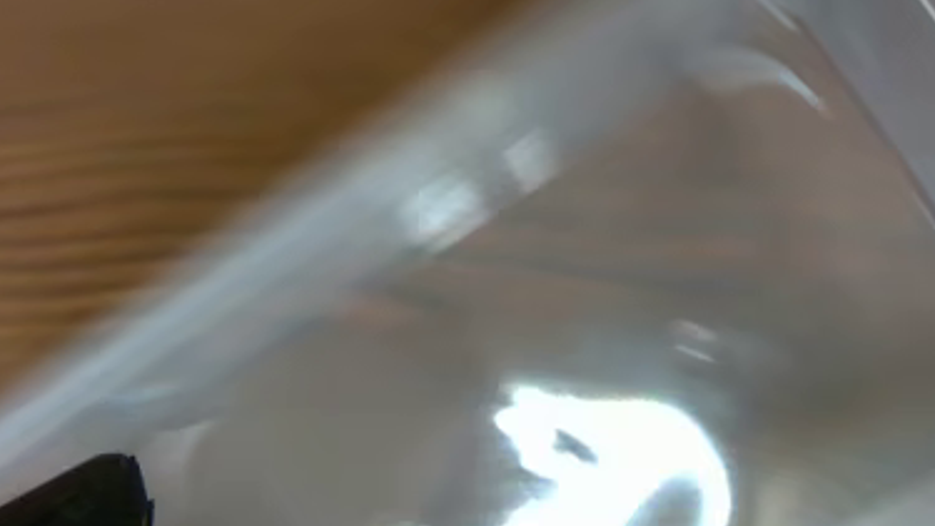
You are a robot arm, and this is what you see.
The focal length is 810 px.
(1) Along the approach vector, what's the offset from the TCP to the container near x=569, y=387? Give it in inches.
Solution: 6.0 inches or so.
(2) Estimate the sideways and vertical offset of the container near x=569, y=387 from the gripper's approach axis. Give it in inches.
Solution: You'd move 0.2 inches to the left and 4.3 inches down.
